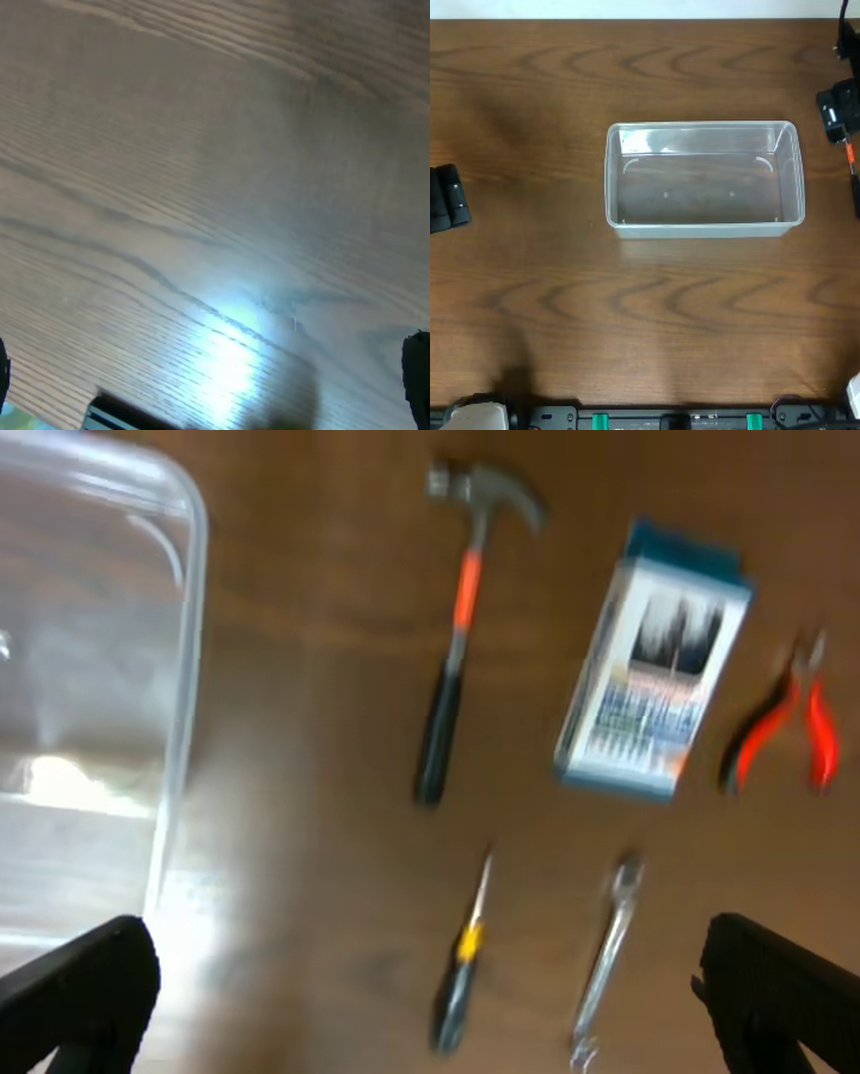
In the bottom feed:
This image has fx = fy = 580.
teleop check: sideways distance from claw to the hammer at x=458, y=643 (inches)? Use signs: + is left. Answer: -0.8
In order to align with the yellow-banded screwdriver at x=463, y=957, should the arm translate left or right? Answer: right
How far must the fingertips go to be at the metal wrench at x=606, y=957 (inches)? Answer: 13.8
In which lateral direction, left or right, does the blue-and-white box at x=653, y=663 sit relative to the gripper? Answer: right
